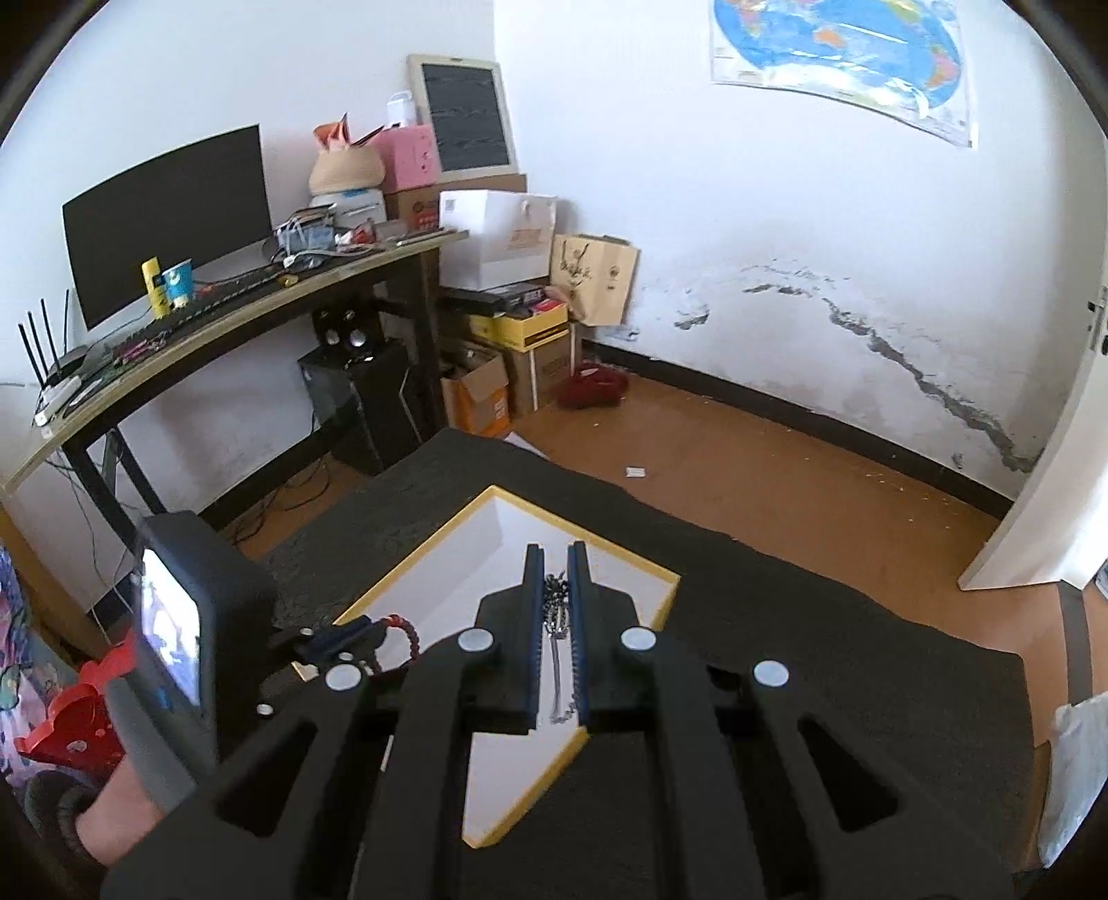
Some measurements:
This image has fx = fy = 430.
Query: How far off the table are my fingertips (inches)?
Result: 13.4 inches.
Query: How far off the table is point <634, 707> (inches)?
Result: 14.6 inches.
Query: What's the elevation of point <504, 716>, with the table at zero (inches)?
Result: 14.7 inches.
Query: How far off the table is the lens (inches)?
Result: 17.7 inches.
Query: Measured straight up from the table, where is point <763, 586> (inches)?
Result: 0.0 inches.
